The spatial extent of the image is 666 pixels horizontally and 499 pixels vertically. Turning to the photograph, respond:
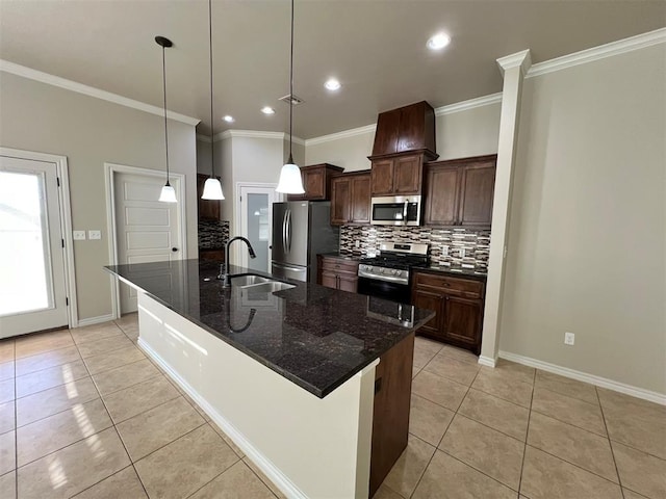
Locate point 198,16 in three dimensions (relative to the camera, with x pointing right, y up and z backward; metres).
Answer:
(-1.01, 1.76, -2.12)

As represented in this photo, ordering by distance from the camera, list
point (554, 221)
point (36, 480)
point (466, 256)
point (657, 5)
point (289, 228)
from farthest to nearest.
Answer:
point (289, 228)
point (466, 256)
point (554, 221)
point (657, 5)
point (36, 480)

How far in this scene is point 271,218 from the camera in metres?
4.88

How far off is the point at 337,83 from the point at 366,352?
2953 mm

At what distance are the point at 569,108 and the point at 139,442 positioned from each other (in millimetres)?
4202

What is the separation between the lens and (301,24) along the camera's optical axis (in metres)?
2.16

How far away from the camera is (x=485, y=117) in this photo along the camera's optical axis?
333cm

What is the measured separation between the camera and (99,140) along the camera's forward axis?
345cm

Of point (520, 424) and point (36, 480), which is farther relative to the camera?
point (520, 424)

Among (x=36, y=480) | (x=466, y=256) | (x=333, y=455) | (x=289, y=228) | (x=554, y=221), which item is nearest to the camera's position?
(x=333, y=455)

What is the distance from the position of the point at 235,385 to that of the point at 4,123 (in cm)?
366

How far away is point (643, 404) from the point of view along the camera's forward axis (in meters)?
2.24

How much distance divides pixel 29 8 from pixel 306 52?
2045mm

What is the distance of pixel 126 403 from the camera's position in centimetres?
211

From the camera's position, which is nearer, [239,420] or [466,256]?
[239,420]

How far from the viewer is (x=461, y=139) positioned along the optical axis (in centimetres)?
350

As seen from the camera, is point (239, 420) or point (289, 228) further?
point (289, 228)

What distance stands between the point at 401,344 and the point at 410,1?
223 cm

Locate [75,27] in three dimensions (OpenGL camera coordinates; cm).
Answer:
(-208, 179, -227)

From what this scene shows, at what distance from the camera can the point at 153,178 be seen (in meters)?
3.96

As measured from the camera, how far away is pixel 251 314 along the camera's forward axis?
4.83ft

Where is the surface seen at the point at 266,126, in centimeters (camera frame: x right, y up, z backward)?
(-104, 195, -445)

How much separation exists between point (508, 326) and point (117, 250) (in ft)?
15.6
